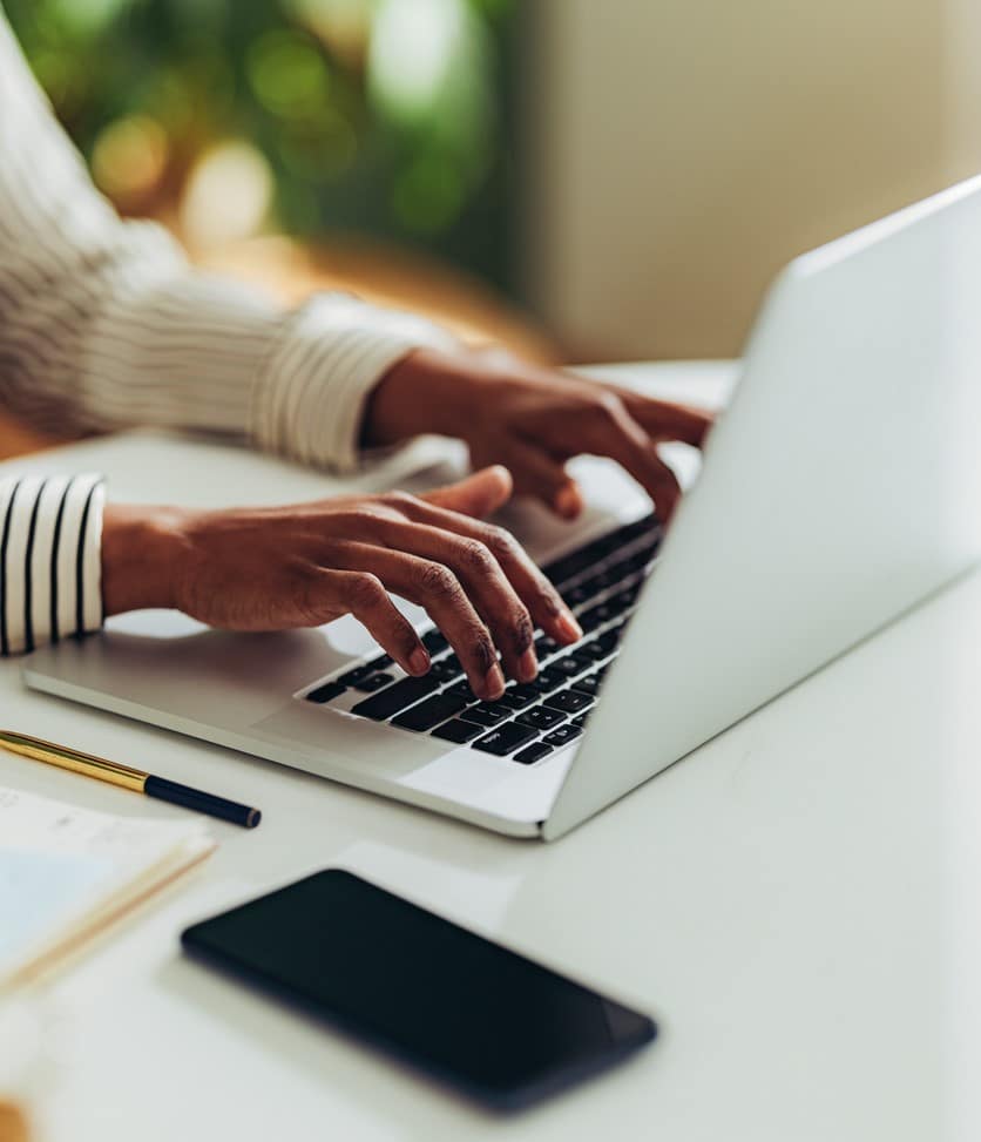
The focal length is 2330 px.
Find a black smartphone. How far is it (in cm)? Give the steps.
Location: (421, 988)
Endpoints: (203, 921), (618, 1059)
Span in pixels = √((618 - 203)² + (1059 - 921)²) = 437 px
Actual span ≈ 14.1 cm
Depth = focal length × actual span / span in pixels = 2330 × 14.1 / 437 = 75.2 cm
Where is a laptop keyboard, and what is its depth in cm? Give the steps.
Location: (532, 702)
Endpoints: (398, 727), (655, 558)
Span in pixels = √((655 - 398)² + (727 - 558)²) = 308 px
Actual span ≈ 12.6 cm
Depth = focal length × actual span / span in pixels = 2330 × 12.6 / 308 = 95.3 cm
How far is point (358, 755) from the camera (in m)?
0.896
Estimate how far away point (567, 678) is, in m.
0.957
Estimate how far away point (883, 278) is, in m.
0.840
